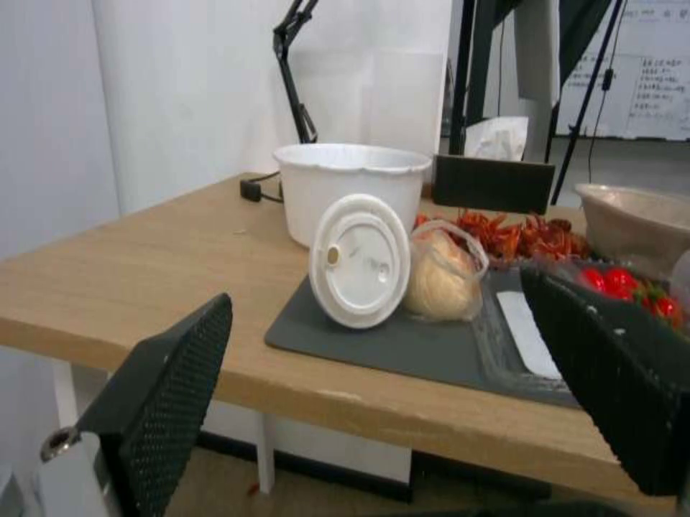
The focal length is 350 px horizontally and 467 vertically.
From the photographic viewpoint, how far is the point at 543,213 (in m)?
0.695

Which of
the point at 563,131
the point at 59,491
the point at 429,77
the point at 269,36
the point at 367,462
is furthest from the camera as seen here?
the point at 563,131

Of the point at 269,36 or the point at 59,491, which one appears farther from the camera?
the point at 269,36

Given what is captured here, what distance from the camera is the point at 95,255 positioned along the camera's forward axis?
1.345 ft

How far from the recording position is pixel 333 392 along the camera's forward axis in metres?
0.239

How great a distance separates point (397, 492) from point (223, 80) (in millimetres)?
990

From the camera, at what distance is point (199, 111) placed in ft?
2.919

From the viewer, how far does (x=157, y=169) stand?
955mm

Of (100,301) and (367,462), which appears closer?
(100,301)

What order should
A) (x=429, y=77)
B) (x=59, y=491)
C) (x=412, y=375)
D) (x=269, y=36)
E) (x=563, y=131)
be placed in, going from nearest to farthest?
(x=59, y=491), (x=412, y=375), (x=429, y=77), (x=269, y=36), (x=563, y=131)

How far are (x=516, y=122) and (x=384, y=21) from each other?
321 millimetres

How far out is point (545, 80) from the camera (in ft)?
3.907

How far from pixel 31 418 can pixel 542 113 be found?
2.787m

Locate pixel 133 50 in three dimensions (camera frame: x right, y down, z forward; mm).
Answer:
(-550, -418, 882)

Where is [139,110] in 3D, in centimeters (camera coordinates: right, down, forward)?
(-55.4, -31.5, 92.0)

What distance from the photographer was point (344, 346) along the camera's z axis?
0.282 m

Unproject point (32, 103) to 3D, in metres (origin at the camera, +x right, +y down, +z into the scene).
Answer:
(-0.677, -0.266, 0.738)

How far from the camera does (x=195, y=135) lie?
0.908 meters

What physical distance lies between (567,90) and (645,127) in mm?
526

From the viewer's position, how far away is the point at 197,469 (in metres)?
1.108

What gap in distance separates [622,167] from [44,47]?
10.455ft

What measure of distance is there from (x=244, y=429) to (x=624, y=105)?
2653 millimetres

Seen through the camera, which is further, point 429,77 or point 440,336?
point 429,77
